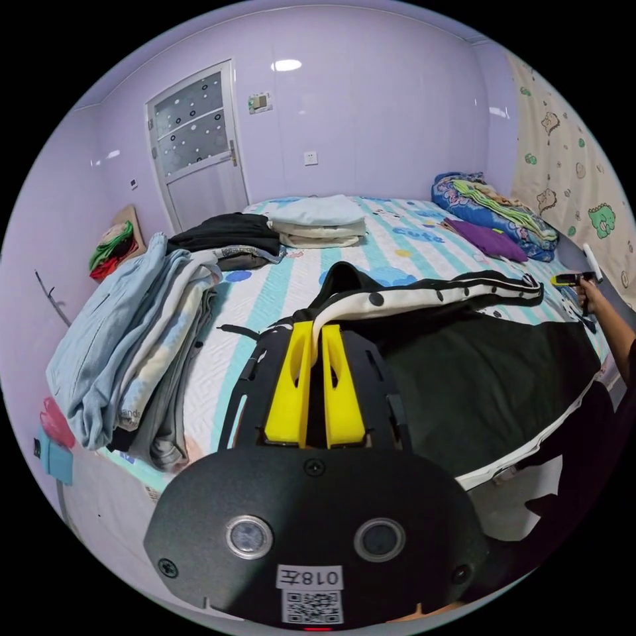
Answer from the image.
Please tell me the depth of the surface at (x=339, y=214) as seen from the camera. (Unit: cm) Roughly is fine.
Its depth is about 64 cm.
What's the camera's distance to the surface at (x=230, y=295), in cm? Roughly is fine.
It's roughly 49 cm from the lens.
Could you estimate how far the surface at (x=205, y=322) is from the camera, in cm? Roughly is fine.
Around 42 cm.
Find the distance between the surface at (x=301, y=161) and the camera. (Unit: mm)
Around 1345 mm.
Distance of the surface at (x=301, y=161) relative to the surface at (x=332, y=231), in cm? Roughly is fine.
Roughly 137 cm in a straight line.
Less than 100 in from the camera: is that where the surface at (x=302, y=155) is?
Yes
